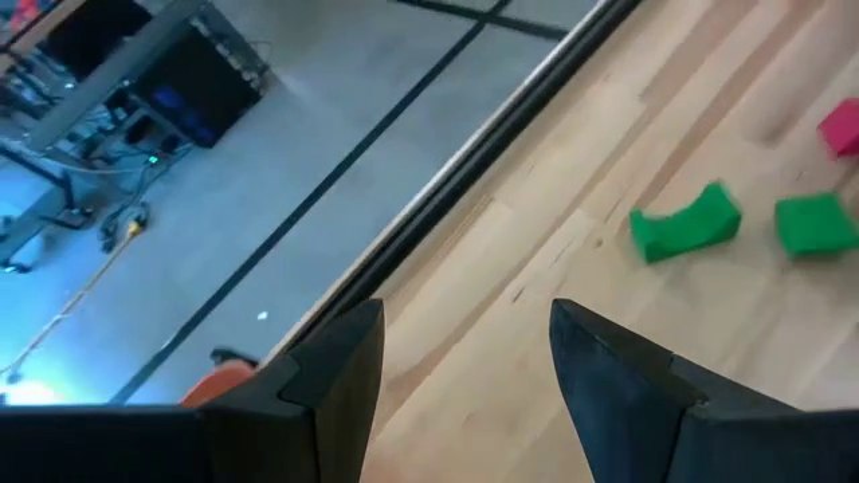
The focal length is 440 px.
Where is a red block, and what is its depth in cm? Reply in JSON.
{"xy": [834, 128], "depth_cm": 29.1}
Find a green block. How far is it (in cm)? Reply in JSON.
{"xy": [702, 226], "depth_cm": 28.9}
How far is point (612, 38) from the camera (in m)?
0.425
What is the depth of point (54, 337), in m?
2.242
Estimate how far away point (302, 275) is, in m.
1.696
